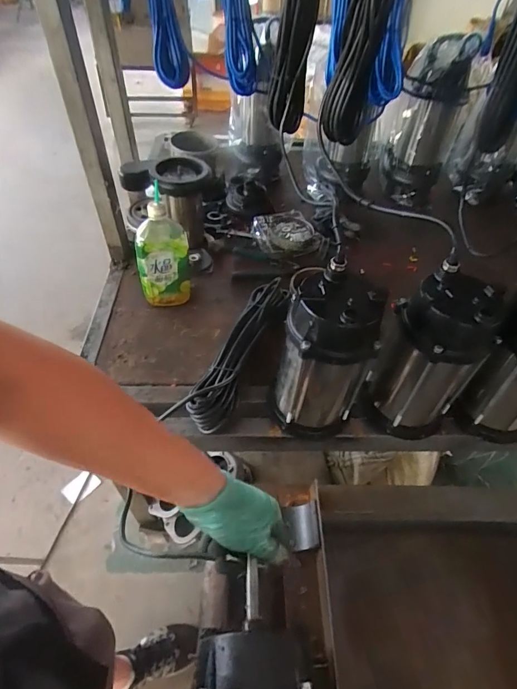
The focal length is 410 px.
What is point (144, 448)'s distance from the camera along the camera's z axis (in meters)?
0.39

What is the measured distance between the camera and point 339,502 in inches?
23.69

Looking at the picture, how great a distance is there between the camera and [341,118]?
716 mm

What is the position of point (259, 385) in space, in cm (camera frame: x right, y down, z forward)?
(0.3, 7.6, 74.4)

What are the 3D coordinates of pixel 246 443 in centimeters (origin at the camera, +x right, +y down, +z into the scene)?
(-2.0, 16.6, 68.2)

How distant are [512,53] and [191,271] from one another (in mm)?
692

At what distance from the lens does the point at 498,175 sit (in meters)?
1.14

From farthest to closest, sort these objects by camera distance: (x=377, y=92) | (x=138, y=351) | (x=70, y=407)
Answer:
(x=377, y=92), (x=138, y=351), (x=70, y=407)

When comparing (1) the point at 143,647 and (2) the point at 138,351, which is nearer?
(2) the point at 138,351

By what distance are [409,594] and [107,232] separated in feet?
3.03

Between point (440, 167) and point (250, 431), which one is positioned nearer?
point (250, 431)

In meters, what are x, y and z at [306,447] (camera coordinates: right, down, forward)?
(0.081, 0.175, 0.689)

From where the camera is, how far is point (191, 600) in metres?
1.24

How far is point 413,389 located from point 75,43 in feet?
2.52

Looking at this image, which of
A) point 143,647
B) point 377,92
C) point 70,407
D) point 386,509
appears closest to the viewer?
point 70,407

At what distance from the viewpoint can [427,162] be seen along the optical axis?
1119 millimetres

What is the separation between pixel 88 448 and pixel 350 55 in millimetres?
680

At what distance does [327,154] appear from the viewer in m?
1.08

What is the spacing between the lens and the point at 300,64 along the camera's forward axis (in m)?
0.65

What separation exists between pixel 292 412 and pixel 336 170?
0.79 meters

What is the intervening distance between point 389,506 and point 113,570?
1.05 metres

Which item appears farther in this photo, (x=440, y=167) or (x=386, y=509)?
(x=440, y=167)

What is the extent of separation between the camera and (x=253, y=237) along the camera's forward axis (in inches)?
41.07
